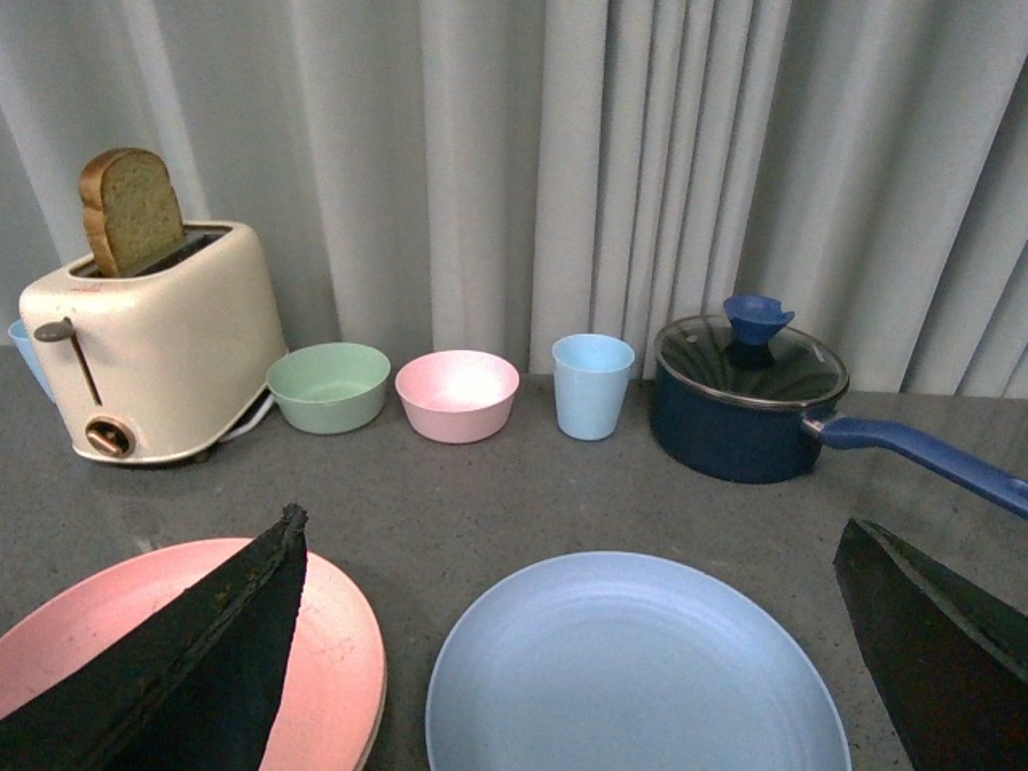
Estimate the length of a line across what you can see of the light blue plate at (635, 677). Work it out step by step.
Real span ~ 21.6 cm
Edge pixels: (436, 660), (810, 660)
Span in the image = 810 - 436 = 374 px
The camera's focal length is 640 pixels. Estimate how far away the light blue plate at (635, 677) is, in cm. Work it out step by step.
Depth = focal length * real span / span in the image = 640 * 21.6 / 374 = 37.0 cm
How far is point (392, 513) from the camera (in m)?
0.512
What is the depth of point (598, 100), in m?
0.551
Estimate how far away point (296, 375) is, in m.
0.646
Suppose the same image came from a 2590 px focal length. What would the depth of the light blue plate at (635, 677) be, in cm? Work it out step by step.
Depth = focal length * real span / span in the image = 2590 * 21.6 / 374 = 149.6 cm
